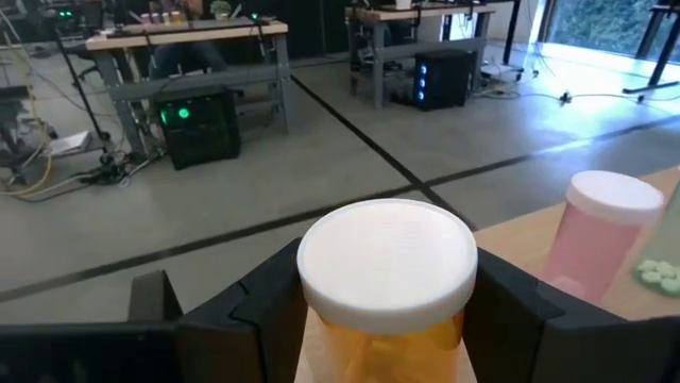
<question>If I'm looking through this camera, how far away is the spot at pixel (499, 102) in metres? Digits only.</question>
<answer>3.16</answer>
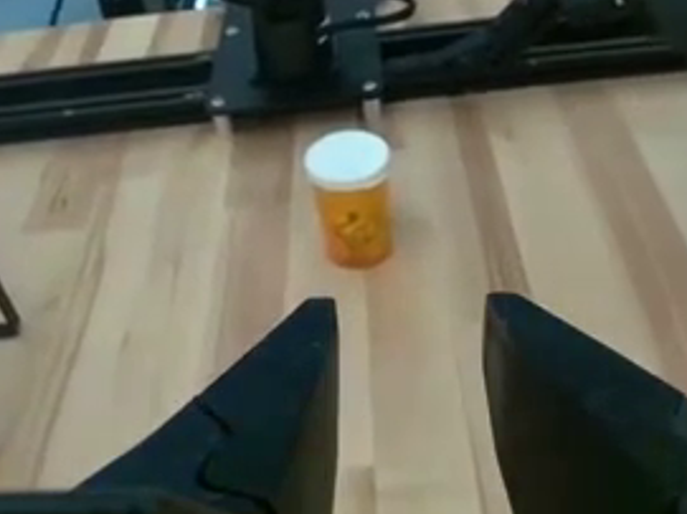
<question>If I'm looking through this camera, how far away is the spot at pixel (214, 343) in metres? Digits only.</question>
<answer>0.44</answer>
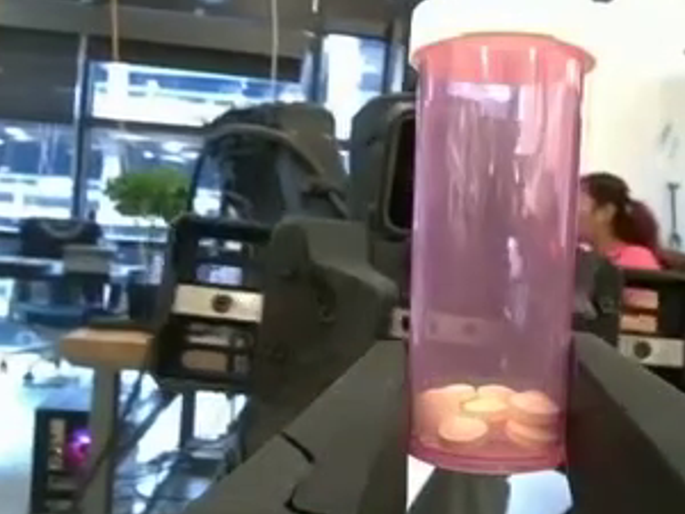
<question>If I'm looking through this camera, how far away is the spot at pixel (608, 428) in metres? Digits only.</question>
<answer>0.08</answer>
